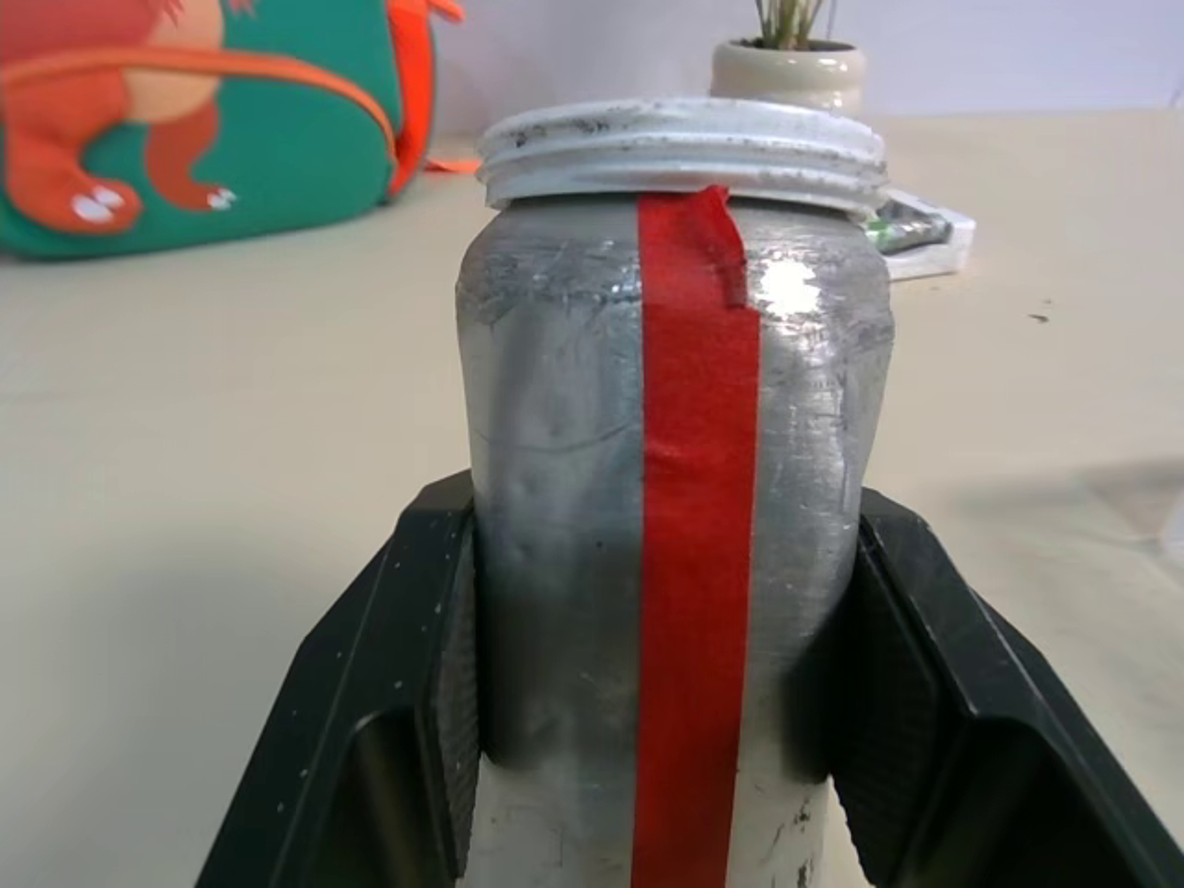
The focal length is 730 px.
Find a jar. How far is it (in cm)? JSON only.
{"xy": [676, 502], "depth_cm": 6.3}
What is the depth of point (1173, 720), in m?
0.13
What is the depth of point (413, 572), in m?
0.07
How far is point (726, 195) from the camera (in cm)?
6.5
